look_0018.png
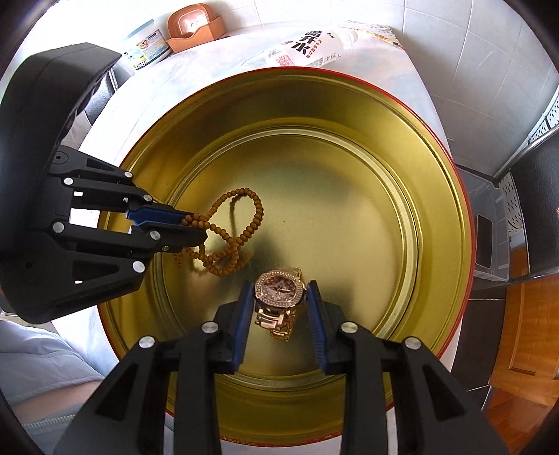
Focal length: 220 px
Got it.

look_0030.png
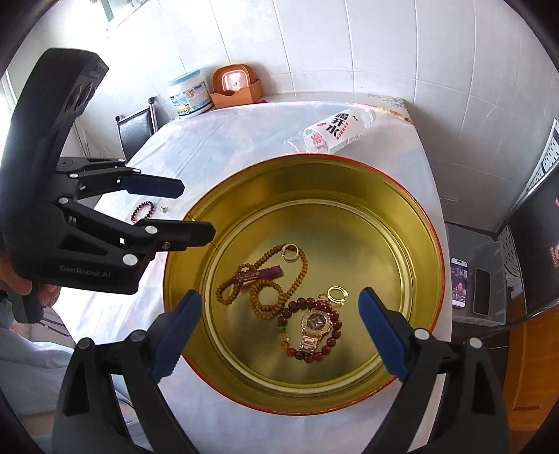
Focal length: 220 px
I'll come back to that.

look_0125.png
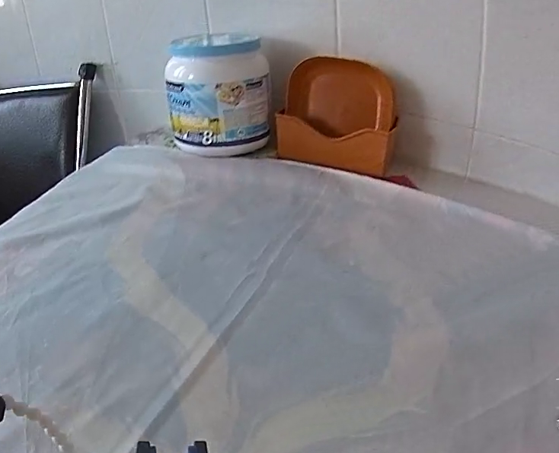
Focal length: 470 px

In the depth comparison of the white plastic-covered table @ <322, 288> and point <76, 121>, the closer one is the white plastic-covered table @ <322, 288>.
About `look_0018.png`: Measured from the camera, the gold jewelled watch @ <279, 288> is 0.122m away.
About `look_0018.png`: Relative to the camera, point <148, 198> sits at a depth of 0.129m.
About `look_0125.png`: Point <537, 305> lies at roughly 0.403m from the camera.
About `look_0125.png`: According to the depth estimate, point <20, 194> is 0.868m from the camera.
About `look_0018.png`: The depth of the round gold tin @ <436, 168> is 0.108m.
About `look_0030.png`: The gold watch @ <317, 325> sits 0.199m from the camera.
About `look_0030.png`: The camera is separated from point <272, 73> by 0.558m.
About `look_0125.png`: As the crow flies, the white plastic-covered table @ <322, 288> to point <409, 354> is 0.101m.
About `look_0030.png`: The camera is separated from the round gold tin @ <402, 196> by 0.195m.
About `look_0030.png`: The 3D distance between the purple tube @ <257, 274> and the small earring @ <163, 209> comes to 0.261m.
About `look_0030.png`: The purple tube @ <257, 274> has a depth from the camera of 0.252m.
